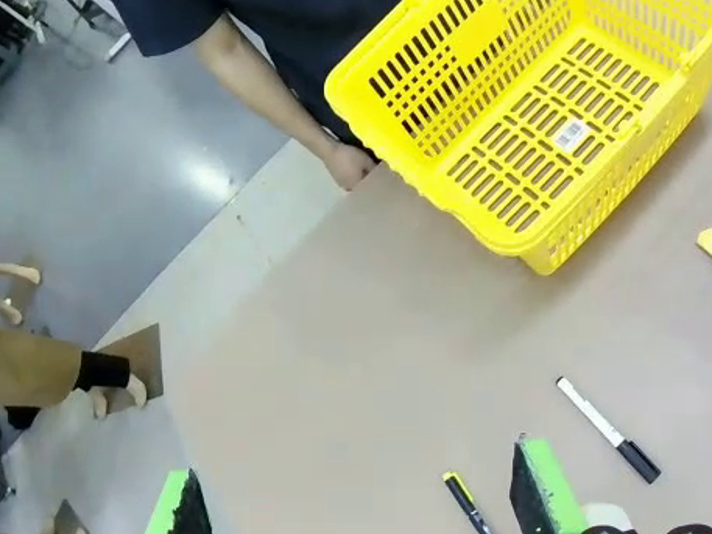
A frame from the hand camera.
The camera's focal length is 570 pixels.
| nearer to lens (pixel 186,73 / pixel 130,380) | Pixel 130,380. |
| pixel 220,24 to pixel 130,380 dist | 62.1 inches. |
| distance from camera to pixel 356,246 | 26.2 inches. |
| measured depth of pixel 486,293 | 22.7 inches. |
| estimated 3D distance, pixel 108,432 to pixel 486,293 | 70.5 inches. |
